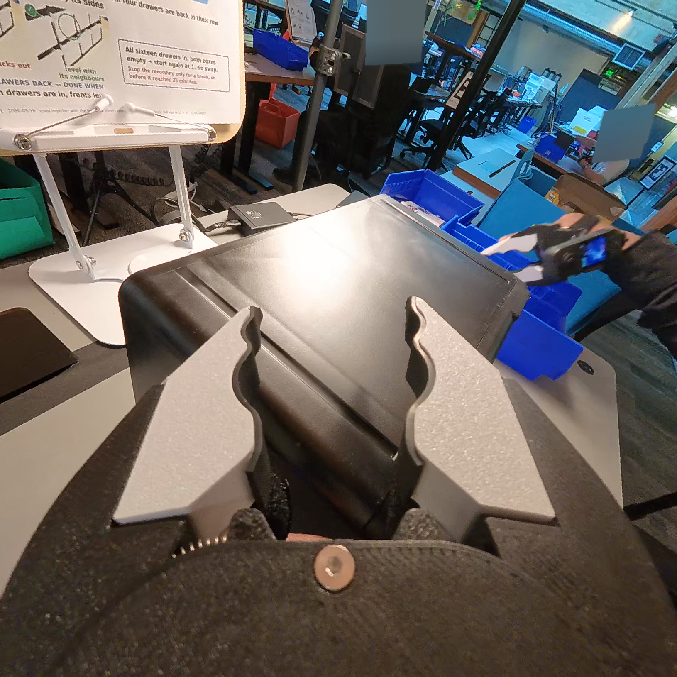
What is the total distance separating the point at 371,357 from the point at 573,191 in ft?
3.763

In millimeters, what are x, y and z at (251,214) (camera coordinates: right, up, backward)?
(-150, 213, -575)

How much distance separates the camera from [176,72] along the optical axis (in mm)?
356

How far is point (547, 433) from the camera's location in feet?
0.252

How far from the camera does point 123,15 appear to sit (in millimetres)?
300

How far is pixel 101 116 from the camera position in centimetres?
32.1

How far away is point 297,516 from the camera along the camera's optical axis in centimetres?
14.3

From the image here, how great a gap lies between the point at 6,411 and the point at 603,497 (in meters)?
0.402

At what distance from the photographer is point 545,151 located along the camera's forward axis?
141.39 inches

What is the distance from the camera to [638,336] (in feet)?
10.156

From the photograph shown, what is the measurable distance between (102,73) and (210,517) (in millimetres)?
418

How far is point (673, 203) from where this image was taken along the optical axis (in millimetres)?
1411

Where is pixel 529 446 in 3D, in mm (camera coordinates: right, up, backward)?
(42, -24, -74)

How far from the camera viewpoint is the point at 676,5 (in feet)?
15.126

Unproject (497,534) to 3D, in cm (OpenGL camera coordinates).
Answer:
(2.7, -3.4, -5.8)

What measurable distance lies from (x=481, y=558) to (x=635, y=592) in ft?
0.078

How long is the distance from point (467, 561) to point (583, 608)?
0.057 feet

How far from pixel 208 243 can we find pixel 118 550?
0.526 meters
